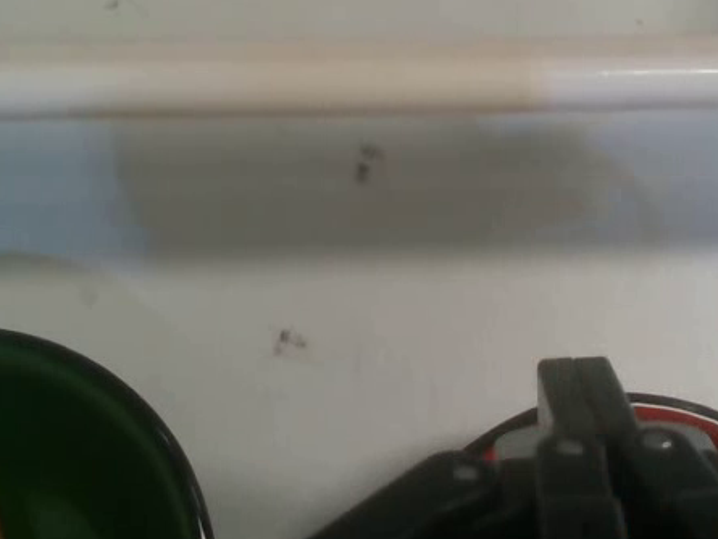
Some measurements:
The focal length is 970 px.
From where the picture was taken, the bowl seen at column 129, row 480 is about 11.8 in away.
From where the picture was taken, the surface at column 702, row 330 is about 14.0 in away.
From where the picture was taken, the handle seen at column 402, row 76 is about 9.5 in away.
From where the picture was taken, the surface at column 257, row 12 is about 15.2 in away.
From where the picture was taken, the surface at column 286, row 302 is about 13.9 in away.
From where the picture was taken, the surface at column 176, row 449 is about 11.3 in away.
